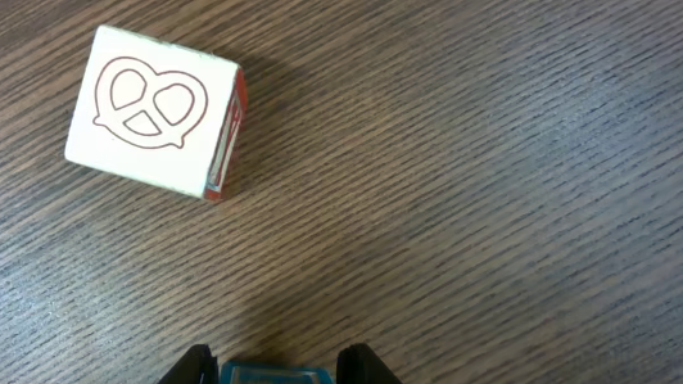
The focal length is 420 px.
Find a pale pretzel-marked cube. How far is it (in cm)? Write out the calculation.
Location: (162, 94)
Edge pixels: (140, 180), (178, 45)
Size in pixels = √((178 - 140)² + (180 - 45)²) = 140 px
True size ≈ 2.9 cm
Depth = focal length · true size / size in pixels = 420 · 2.9 / 140 = 8.7 cm
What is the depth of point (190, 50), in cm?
8.6
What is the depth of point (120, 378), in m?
0.12
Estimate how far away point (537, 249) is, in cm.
12.0
